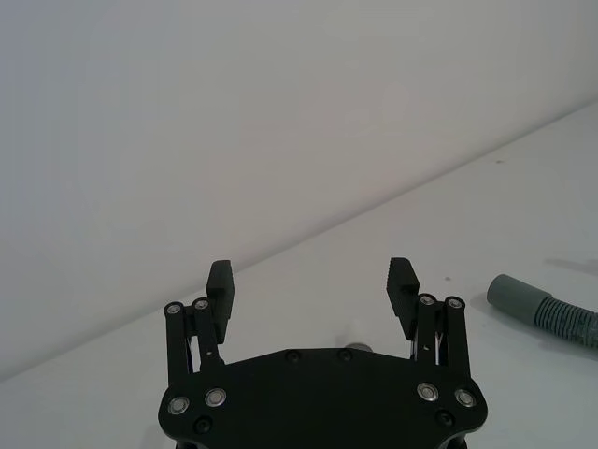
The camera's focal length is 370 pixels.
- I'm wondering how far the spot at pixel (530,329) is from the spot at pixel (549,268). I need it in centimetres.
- about 8.3 centimetres
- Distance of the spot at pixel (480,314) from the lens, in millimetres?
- about 298 millimetres
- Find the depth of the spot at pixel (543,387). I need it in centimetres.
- about 23.8 centimetres
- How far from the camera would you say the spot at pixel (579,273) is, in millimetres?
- about 325 millimetres
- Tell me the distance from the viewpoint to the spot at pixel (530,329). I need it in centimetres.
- about 28.3 centimetres
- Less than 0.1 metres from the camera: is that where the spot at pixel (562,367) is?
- no
